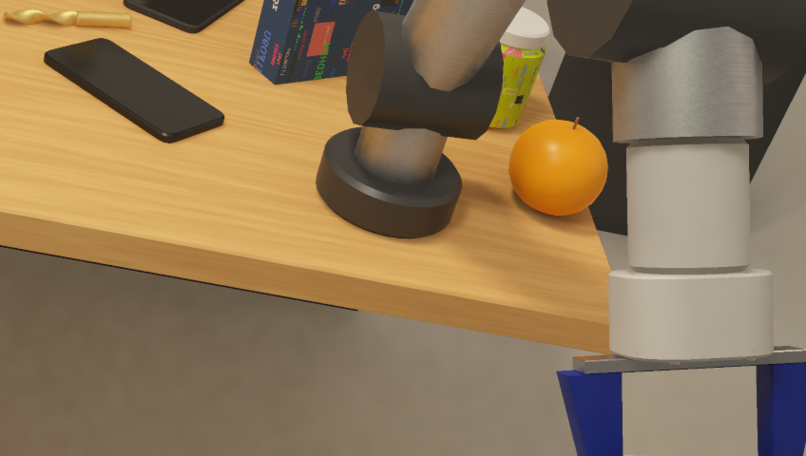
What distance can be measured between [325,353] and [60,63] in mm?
956

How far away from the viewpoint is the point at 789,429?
1.778ft

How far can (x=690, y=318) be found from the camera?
0.509 meters

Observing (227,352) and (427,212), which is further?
(227,352)

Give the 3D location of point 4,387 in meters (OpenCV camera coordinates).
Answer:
(-0.518, 0.207, 1.618)

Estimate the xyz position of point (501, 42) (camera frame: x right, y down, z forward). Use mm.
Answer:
(84, -158, 1058)

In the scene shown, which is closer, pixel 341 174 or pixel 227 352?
pixel 341 174

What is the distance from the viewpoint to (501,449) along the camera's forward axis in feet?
5.877

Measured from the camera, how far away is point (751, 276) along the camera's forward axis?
51.5 centimetres

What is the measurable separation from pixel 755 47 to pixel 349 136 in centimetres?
46.9

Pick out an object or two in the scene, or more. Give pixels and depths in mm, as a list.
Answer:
- phone (134, 89): 970 mm

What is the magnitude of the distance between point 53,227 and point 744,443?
1426 mm

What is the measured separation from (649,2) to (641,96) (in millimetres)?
43

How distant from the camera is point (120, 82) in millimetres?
973

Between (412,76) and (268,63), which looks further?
(268,63)

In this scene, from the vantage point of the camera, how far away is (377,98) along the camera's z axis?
33.46 inches

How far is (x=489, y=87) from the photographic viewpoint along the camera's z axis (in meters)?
0.872

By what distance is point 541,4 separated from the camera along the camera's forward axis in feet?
11.020
